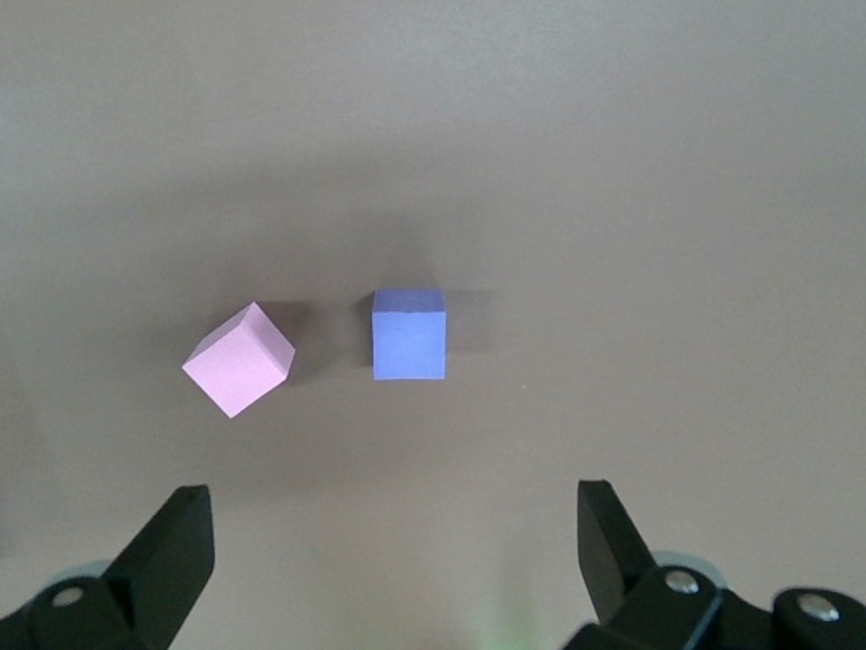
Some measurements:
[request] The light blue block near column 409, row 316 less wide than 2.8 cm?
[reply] No.
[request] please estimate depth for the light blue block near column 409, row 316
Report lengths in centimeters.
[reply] About 50.5 cm.
